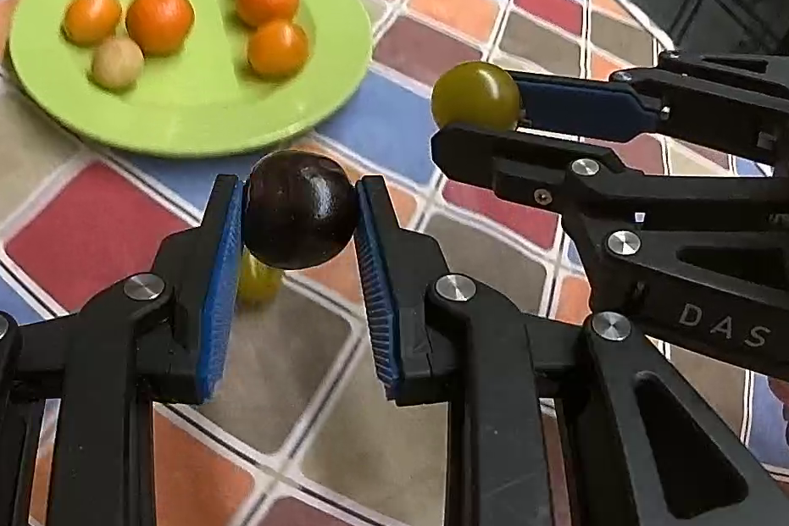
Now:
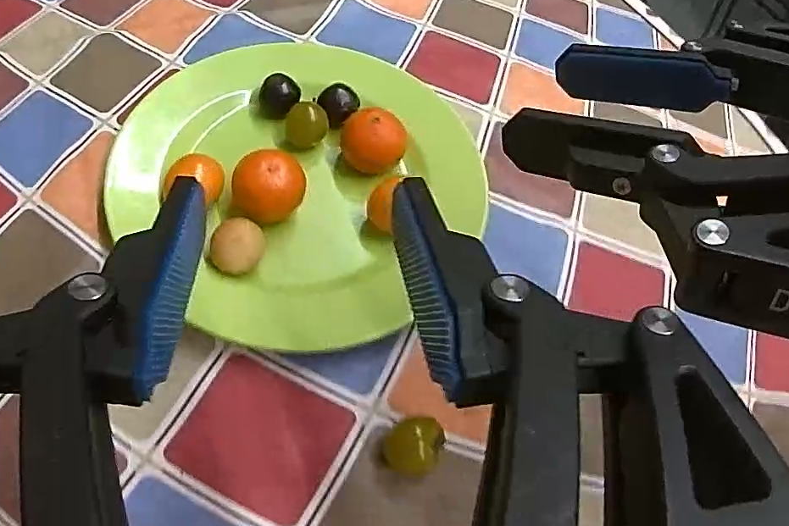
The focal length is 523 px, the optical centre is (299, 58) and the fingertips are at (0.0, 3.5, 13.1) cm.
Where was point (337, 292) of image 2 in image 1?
[205, 114]
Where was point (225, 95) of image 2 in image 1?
out of view
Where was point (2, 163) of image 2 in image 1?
out of view
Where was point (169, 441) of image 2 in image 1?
[15, 232]
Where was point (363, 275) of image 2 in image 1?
[233, 104]
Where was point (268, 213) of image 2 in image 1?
[153, 41]
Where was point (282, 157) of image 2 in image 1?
out of view
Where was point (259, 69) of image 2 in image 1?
out of view
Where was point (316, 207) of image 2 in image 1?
[203, 48]
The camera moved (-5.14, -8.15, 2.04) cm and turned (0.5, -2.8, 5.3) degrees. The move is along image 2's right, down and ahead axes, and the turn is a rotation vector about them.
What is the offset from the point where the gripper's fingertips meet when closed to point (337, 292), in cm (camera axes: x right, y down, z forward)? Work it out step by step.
Same point in image 1: (205, 114)
Lens distortion: too large to triangulate
Estimated depth ≈ 23.9 cm
Right of the camera ≈ 1.9 cm
Down from the camera ≈ 11.5 cm
From the fingertips = (right, down, depth) - fingertips = (1.9, 11.5, 23.9) - (0.0, 3.5, 13.1) = (1.9, 8.0, 10.8) cm
Between the fingers? no
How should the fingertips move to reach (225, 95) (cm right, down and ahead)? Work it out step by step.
Same point in image 1: out of view, so can't triangulate
Estimated depth ≈ 34.4 cm
Right of the camera = (x - centre x) · depth / focal length = (225 - 299) · 34.4 / 523 = -4.9 cm
Down from the camera = (y - centre y) · depth / focal length = (95 - 58) · 34.4 / 523 = 2.4 cm
From the fingertips = (right, down, depth) - fingertips = (-4.9, 2.4, 34.4) - (0.0, 3.5, 13.1) = (-4.9, -1.1, 21.3) cm
Between the fingers? no
